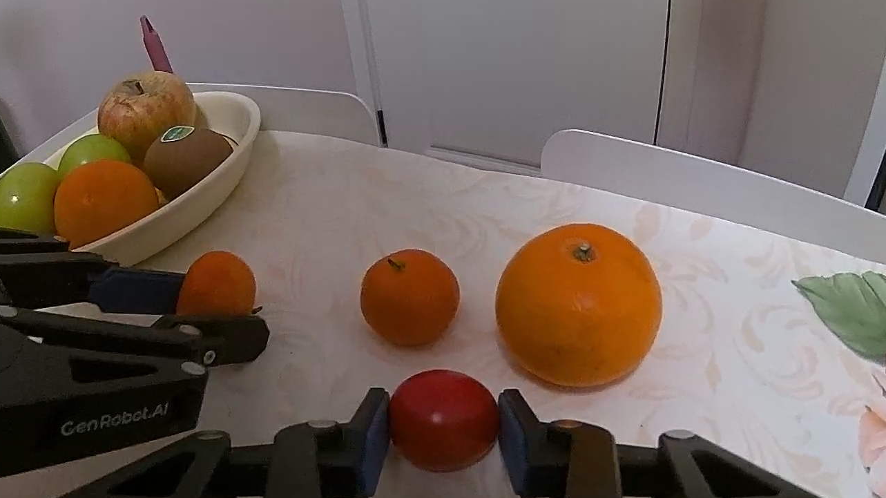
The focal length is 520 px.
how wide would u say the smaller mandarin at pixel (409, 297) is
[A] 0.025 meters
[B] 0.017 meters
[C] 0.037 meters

C

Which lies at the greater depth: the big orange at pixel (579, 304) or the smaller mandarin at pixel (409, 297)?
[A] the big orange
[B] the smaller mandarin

B

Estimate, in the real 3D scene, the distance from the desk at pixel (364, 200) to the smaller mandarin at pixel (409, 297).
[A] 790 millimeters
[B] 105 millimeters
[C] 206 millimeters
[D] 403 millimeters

B

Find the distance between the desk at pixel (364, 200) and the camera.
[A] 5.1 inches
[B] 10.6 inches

B

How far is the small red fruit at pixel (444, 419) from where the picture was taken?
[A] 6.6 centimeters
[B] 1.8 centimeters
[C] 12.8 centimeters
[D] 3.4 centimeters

C

